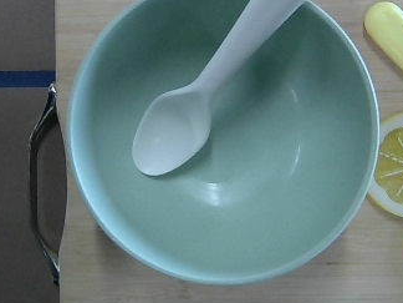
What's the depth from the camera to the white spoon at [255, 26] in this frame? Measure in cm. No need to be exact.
I'd estimate 25 cm.
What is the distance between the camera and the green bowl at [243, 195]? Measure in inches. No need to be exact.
12 in.
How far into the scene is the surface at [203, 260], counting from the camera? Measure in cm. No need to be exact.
That's 27 cm.
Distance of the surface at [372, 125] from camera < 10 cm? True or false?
False.
